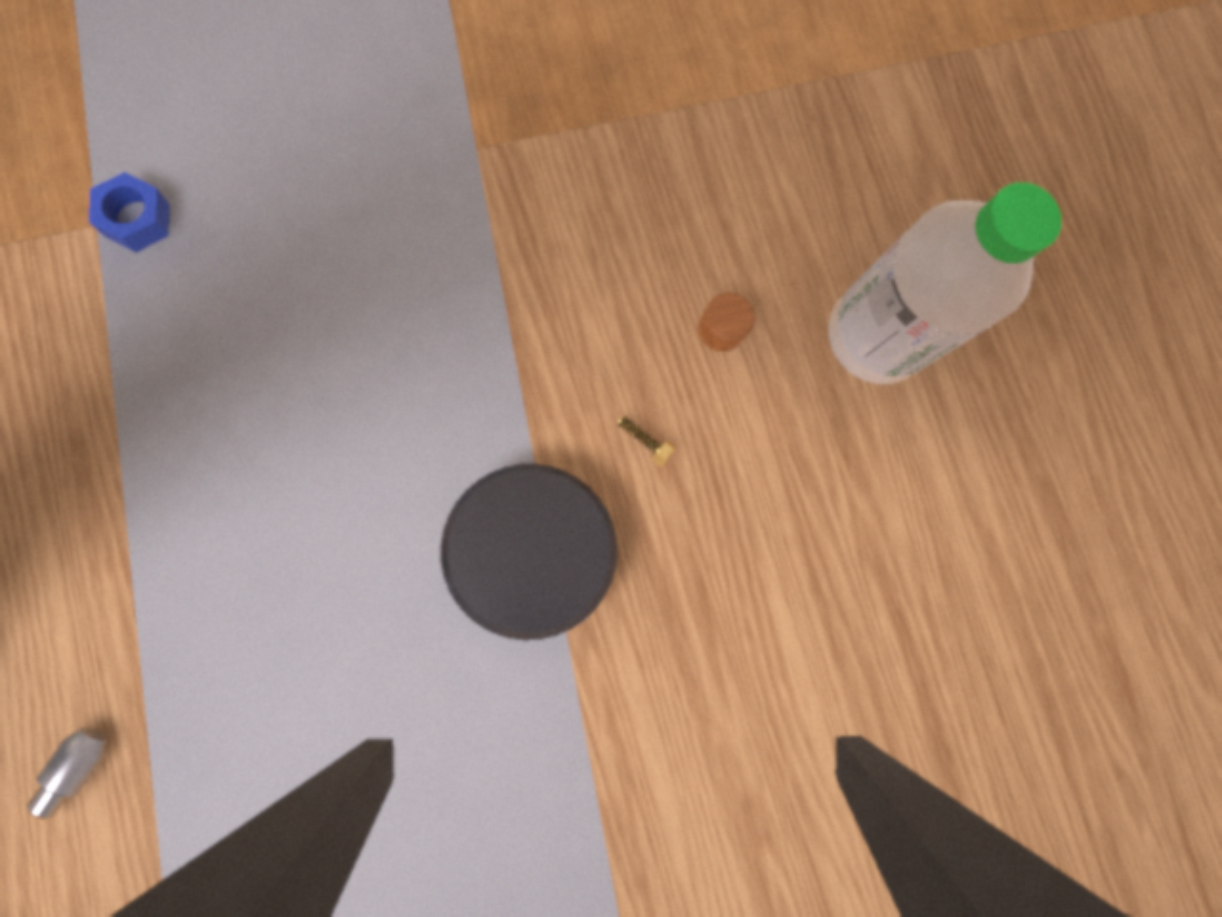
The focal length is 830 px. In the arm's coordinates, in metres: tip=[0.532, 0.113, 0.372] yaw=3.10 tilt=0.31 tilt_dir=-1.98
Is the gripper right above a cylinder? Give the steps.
Cylinder: pixel (726, 321)
Spot straight below the gripper: (545, 656)
Offset right in the picture ≈ 0.095 m
Offset up in the picture ≈ 0.173 m
Picture right, in the arm's axes = (cos(yaw), sin(yaw)) = (cos(3.10), sin(3.10)) = (-0.999, 0.042)
Picture up, in the arm's axes = (-sin(yaw), cos(yaw)) = (-0.042, -0.999)
Move = offset right × picture right + offset up × picture up = 0.095 × (-0.999, 0.042) + 0.173 × (-0.042, -0.999) = (-0.102, -0.169) m
Target = tip + move = (0.532, 0.113) + (-0.102, -0.169) = (0.430, -0.056) m
Distance to move = √((-0.102)² + (-0.169)²) = 0.197 m
Lined up (within 0.02 m)? 0.197 ≥ 0.02, so no
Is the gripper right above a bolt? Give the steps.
Bolt: pixel (648, 442)
Spot straight below the gripper: (545, 656)
Offset right in the picture ≈ 0.053 m
Offset up in the picture ≈ 0.110 m
Picture right, in the arm's axes = (cos(yaw), sin(yaw)) = (cos(3.10), sin(3.10)) = (-0.999, 0.042)
Picture up, in the arm's axes = (-sin(yaw), cos(yaw)) = (-0.042, -0.999)
Move = offset right × picture right + offset up × picture up = 0.053 × (-0.999, 0.042) + 0.110 × (-0.042, -0.999) = (-0.058, -0.108) m
Target = tip + move = (0.532, 0.113) + (-0.058, -0.108) = (0.474, 0.005) m
Distance to move = √((-0.058)² + (-0.108)²) = 0.123 m
Lined up (within 0.02 m)? 0.123 ≥ 0.02, so no
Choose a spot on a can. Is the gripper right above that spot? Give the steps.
Can: pixel (527, 551)
Spot straight below the gripper: (545, 656)
Offset right in the picture ≈ -0.010 m
Offset up in the picture ≈ 0.051 m
Picture right, in the arm's axes = (cos(yaw), sin(yaw)) = (cos(3.10), sin(3.10)) = (-0.999, 0.042)
Picture up, in the arm's axes = (-sin(yaw), cos(yaw)) = (-0.042, -0.999)
Move = offset right × picture right + offset up × picture up = -0.010 × (-0.999, 0.042) + 0.051 × (-0.042, -0.999) = (0.008, -0.051) m
Target = tip + move = (0.532, 0.113) + (0.008, -0.051) = (0.540, 0.062) m
Distance to move = √(0.008² + (-0.051)²) = 0.052 m
Lined up (within 0.02 m)? 0.052 ≥ 0.02, so no
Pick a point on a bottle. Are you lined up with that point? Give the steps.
Bottle: pixel (944, 283)
Spot straight below the gripper: (545, 656)
Offset right in the picture ≈ 0.170 m
Offset up in the picture ≈ 0.162 m
Picture right, in the arm's axes = (cos(yaw), sin(yaw)) = (cos(3.10), sin(3.10)) = (-0.999, 0.042)
Picture up, in the arm's axes = (-sin(yaw), cos(yaw)) = (-0.042, -0.999)
Move = offset right × picture right + offset up × picture up = 0.170 × (-0.999, 0.042) + 0.162 × (-0.042, -0.999) = (-0.177, -0.155) m
Target = tip + move = (0.532, 0.113) + (-0.177, -0.155) = (0.355, -0.042) m
Distance to move = √((-0.177)² + (-0.155)²) = 0.235 m
Lined up (within 0.02 m)? 0.235 ≥ 0.02, so no
